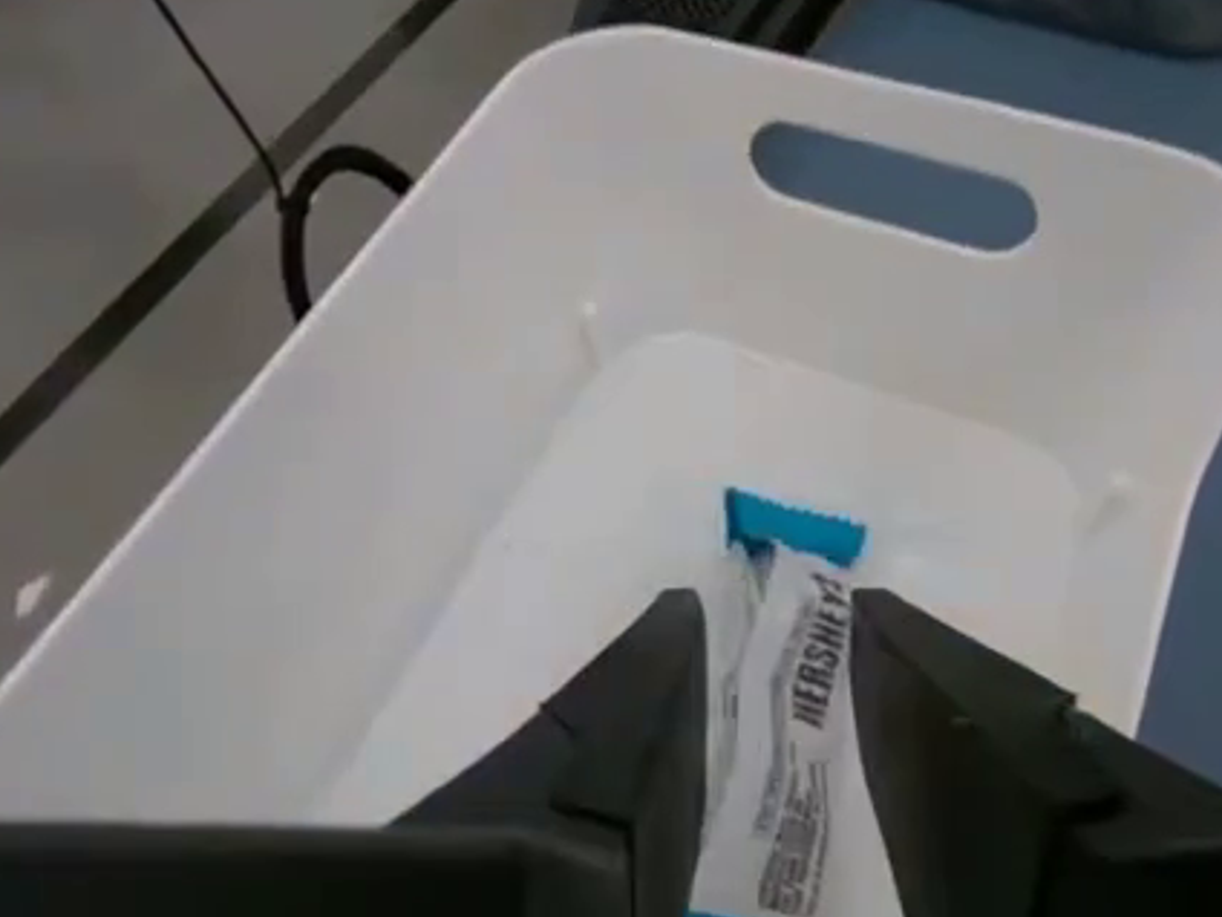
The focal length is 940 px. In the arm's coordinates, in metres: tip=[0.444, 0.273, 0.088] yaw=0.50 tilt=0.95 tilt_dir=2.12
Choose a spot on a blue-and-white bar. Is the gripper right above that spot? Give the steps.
Blue-and-white bar: at (782, 713)
Spot straight below the gripper: (784, 787)
Offset right in the image ≈ 0.000 m
Offset up in the image ≈ 0.013 m
Image right, in the arm's axes = (cos(yaw), sin(yaw)) = (cos(0.50), sin(0.50)) = (0.878, 0.479)
Image up, in the arm's axes = (-sin(yaw), cos(yaw)) = (-0.479, 0.878)
Move = offset right × image right + offset up × image up = 0.000 × (0.878, 0.479) + 0.013 × (-0.479, 0.878) = (-0.006, 0.011) m
Goal = tip + move = (0.444, 0.273) + (-0.006, 0.011) = (0.438, 0.284) m
Length of the move = √((-0.006)² + 0.011²) = 0.013 m
Lined up (within 0.02 m)? 0.013 < 0.02, so yes
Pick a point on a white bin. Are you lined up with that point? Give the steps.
White bin: at (1151, 390)
Spot straight below the gripper: (784, 787)
Offset right in the image ≈ 0.069 m
Offset up in the image ≈ 0.061 m
Image right, in the arm's axes = (cos(yaw), sin(yaw)) = (cos(0.50), sin(0.50)) = (0.878, 0.479)
Image up, in the arm's axes = (-sin(yaw), cos(yaw)) = (-0.479, 0.878)
Move = offset right × image right + offset up × image up = 0.069 × (0.878, 0.479) + 0.061 × (-0.479, 0.878) = (0.031, 0.087) m
Goal = tip + move = (0.444, 0.273) + (0.031, 0.087) = (0.475, 0.360) m
Length of the move = √(0.031² + 0.087²) = 0.092 m
Lined up (within 0.02 m)? 0.092 ≥ 0.02, so no
